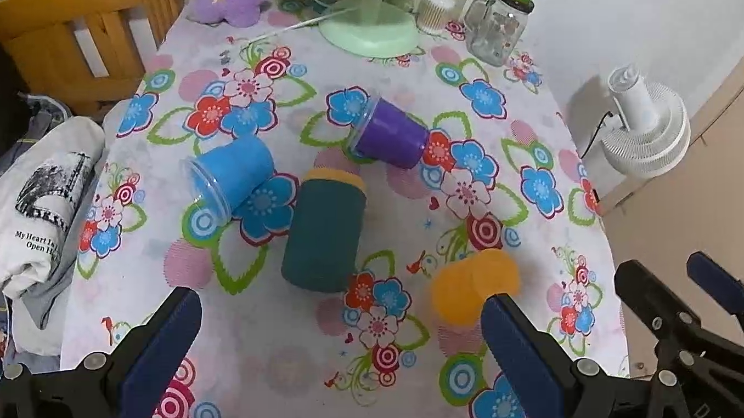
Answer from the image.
Q: If the purple cup located at <385, 134> stays put, which way does the blue cup located at <224, 176> go to reach it, right or left?
A: right
Q: Please say whether the purple cup located at <385, 134> is too wide for gripper fingers that open to 4cm.
A: yes
